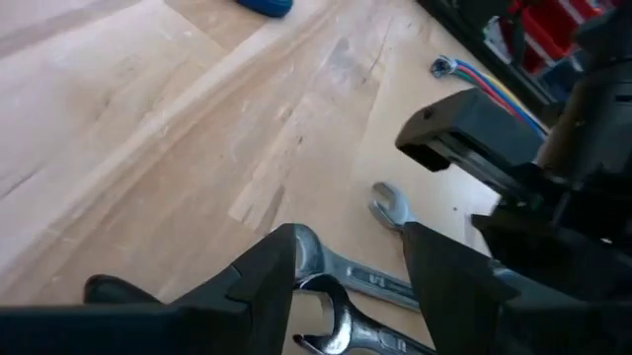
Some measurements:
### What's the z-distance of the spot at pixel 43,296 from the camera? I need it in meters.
0.108

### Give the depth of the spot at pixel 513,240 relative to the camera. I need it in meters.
0.149

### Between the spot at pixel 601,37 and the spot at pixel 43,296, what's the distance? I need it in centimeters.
26.2

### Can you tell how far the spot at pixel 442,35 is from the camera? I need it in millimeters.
429

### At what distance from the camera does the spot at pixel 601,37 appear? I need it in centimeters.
15.6

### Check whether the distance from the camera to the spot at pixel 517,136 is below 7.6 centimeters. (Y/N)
N

